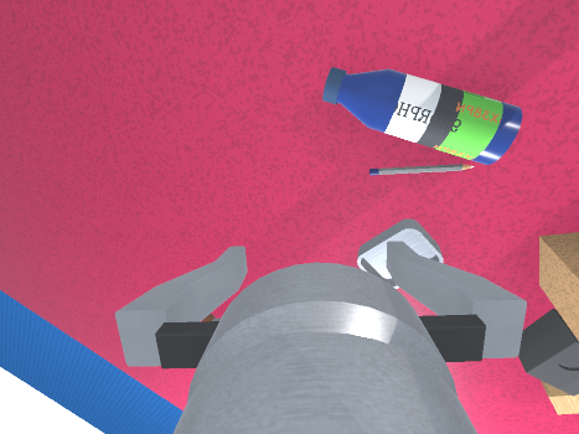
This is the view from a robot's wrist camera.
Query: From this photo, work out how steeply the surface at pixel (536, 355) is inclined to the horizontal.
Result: 90°
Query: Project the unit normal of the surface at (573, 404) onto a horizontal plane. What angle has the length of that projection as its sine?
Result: 0°
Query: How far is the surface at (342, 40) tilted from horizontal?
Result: 0°
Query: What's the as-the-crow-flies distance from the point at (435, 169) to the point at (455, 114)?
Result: 3.0 in
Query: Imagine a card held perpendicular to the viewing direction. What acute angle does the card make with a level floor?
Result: 35°
